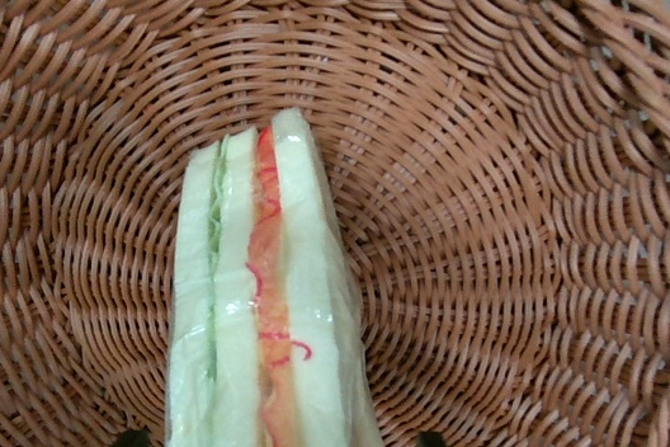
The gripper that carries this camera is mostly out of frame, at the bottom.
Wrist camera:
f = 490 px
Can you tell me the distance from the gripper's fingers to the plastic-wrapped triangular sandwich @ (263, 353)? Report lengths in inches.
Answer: 1.8in
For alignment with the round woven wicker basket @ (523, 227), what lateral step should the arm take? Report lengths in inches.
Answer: 3.6in to the right
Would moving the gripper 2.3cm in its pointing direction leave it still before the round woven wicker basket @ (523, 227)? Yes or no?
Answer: Yes
